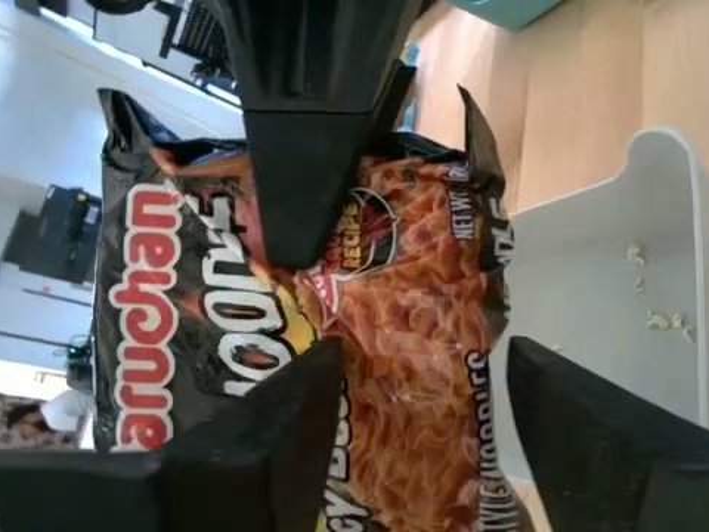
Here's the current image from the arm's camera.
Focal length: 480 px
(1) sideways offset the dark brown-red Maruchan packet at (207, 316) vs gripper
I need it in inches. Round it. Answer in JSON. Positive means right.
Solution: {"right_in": -2}
